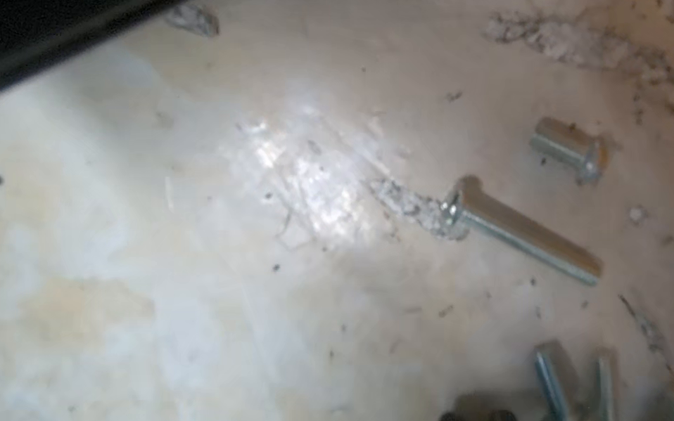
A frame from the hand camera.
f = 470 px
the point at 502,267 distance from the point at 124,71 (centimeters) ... 7.7
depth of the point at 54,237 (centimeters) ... 10.5
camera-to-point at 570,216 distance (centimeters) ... 8.5
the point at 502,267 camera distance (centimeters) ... 8.9
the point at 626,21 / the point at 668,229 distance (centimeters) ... 3.9
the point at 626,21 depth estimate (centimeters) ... 7.5
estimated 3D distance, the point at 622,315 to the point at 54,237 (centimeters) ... 11.1
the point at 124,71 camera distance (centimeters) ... 9.5
